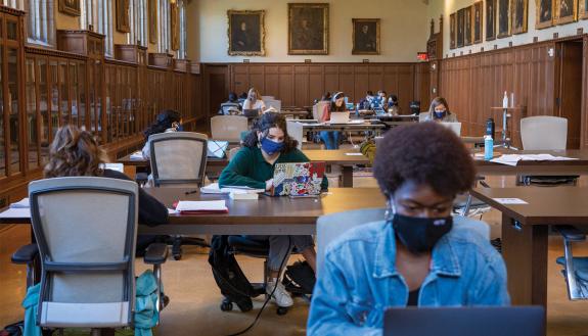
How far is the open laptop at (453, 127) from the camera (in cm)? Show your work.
Opposite edges: (441, 123), (461, 123)
Physical span ≈ 23.8 cm
Apparent span = 461 - 441 = 20 px
Focal length ≈ 780 px
Distance from the camera = focal length × physical span / apparent span = 780 × 23.8 / 20 = 928.2 cm
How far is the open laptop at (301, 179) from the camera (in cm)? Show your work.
Opposite edges: (273, 180), (327, 180)
Physical span ≈ 33.0 cm
Apparent span = 327 - 273 = 54 px
Distance from the camera = focal length × physical span / apparent span = 780 × 33.0 / 54 = 476.7 cm
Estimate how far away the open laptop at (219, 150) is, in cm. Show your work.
Opposite edges: (207, 147), (228, 147)
Physical span ≈ 20.8 cm
Apparent span = 228 - 207 = 21 px
Distance from the camera = focal length × physical span / apparent span = 780 × 20.8 / 21 = 772.6 cm
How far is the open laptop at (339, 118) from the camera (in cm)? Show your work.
Opposite edges: (330, 117), (349, 117)
Physical span ≈ 34.7 cm
Apparent span = 349 - 330 = 19 px
Distance from the camera = focal length × physical span / apparent span = 780 × 34.7 / 19 = 1424.5 cm
